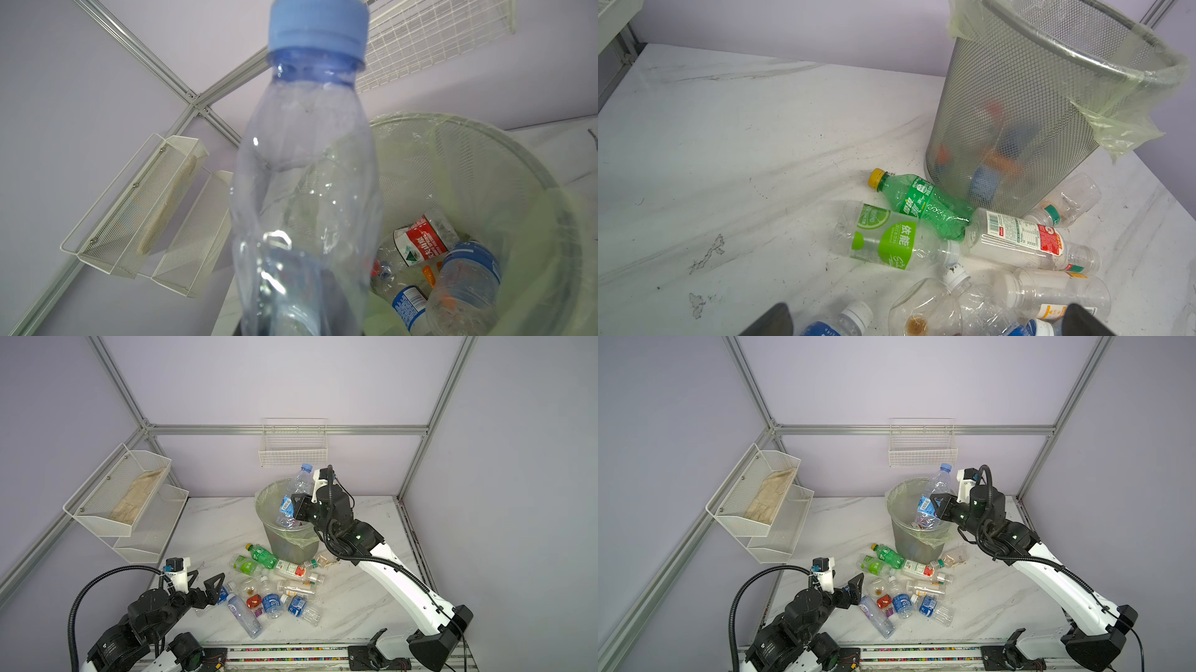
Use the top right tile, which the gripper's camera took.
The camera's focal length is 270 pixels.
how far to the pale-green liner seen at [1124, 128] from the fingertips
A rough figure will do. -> About 28 centimetres.
